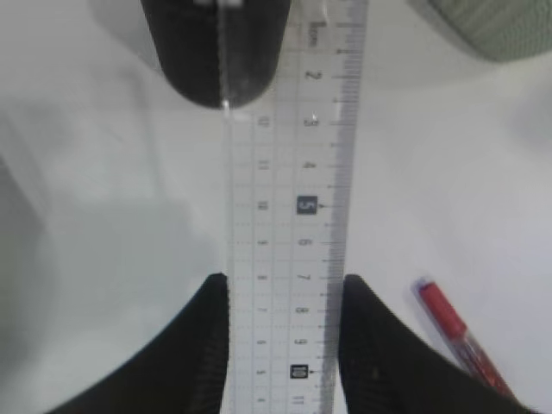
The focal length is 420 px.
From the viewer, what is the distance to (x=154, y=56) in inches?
11.02

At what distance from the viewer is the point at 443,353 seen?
0.868 ft

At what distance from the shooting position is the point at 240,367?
125 millimetres

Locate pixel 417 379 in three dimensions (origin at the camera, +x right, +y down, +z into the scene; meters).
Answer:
(0.023, 0.031, 0.070)

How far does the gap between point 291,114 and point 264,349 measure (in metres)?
0.069

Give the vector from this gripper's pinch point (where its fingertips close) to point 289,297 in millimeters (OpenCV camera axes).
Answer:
(1, -3, -4)

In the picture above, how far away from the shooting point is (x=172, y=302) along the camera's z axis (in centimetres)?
25.3

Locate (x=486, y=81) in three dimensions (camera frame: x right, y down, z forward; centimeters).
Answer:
(15.0, -8.0, 30.5)

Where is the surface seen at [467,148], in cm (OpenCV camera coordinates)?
(13.1, -3.0, 29.4)

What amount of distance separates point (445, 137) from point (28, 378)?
0.296 metres

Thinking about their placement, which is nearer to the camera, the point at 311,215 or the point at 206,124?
the point at 311,215

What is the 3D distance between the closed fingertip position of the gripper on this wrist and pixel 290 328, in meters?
0.007

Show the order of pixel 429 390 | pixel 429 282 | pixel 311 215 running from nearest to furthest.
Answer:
pixel 429 390 < pixel 311 215 < pixel 429 282

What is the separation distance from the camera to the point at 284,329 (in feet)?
0.396

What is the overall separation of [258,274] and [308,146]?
0.038 meters

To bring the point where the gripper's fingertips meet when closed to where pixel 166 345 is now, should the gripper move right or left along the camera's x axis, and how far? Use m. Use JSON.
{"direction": "left", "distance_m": 0.023}

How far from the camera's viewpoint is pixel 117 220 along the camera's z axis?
0.259 m

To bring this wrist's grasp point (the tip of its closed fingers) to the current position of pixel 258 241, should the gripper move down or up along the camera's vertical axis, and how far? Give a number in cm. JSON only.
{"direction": "up", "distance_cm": 1.9}

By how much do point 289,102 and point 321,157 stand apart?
16 mm

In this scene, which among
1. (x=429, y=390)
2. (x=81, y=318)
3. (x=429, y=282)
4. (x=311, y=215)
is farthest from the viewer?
(x=429, y=282)

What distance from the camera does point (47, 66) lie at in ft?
0.888

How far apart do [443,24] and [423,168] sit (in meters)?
0.109

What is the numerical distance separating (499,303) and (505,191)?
74 millimetres

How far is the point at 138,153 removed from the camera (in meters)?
0.268

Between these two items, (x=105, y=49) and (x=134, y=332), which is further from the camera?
(x=105, y=49)

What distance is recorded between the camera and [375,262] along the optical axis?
0.891ft

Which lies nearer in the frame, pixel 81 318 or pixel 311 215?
pixel 311 215
